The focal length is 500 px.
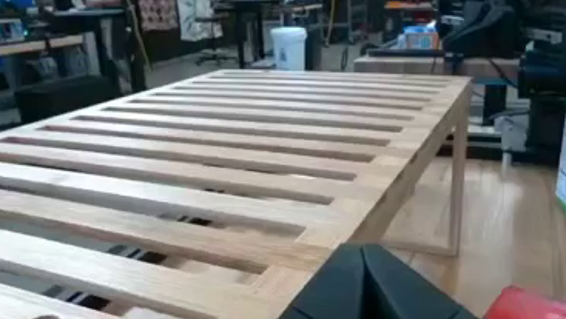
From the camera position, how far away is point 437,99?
1.153ft

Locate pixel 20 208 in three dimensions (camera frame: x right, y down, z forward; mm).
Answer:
(-97, 19, 193)

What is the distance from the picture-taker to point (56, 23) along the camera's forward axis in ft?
10.69

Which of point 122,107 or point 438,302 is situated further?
point 122,107

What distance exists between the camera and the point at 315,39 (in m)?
4.96

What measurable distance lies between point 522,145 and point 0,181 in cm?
65.5

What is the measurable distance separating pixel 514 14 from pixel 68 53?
3.14 metres

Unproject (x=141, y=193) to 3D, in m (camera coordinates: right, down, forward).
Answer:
(-0.055, 0.013, 0.200)

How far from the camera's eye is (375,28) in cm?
454.1

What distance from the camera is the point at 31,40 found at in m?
2.93

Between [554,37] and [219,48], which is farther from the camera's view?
[219,48]

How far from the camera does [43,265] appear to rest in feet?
0.48

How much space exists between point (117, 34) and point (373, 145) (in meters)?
3.63

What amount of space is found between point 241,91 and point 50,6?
3520mm

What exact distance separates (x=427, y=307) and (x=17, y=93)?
3.28 m

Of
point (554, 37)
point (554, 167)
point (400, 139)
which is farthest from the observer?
point (554, 167)

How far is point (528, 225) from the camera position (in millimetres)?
509

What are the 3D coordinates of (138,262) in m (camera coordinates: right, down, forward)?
(-0.042, 0.030, 0.147)

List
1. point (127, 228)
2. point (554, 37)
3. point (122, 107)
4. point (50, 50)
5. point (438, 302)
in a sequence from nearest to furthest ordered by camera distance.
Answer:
1. point (438, 302)
2. point (127, 228)
3. point (122, 107)
4. point (554, 37)
5. point (50, 50)

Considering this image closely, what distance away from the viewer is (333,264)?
3.53 inches

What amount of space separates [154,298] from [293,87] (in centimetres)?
30.4

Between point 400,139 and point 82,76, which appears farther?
point 82,76

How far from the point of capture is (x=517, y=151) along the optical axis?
68.0 centimetres
